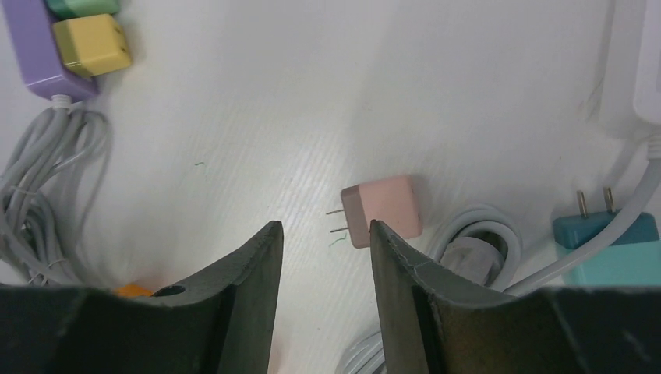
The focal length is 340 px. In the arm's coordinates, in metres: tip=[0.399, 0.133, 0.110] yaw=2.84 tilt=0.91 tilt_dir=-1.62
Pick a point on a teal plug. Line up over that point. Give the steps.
Teal plug: at (625, 265)
Going straight down, the gripper lands at: (359, 212)
Error right in the image ≈ 0.140 m
Error up in the image ≈ -0.022 m
Image right, in the arm's axes = (cos(yaw), sin(yaw)) = (cos(2.84), sin(2.84)) = (-0.955, 0.297)
Image up, in the arm's axes = (-sin(yaw), cos(yaw)) = (-0.297, -0.955)
Move = error right * image right + error up * image up = 0.140 * (-0.955, 0.297) + (-0.022) * (-0.297, -0.955) = (-0.127, 0.063) m
New position = tip + move = (0.399, 0.133) + (-0.127, 0.063) = (0.272, 0.196) m
Length of the move = sqrt((-0.127)^2 + 0.063^2) = 0.142 m
Lined up to begin with (within 0.02 m)? 0.142 >= 0.02, so no
